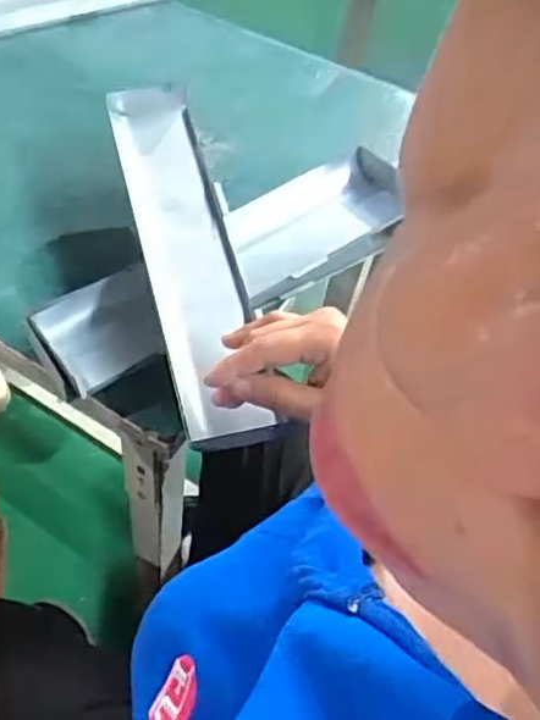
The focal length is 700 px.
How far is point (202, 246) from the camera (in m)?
0.551
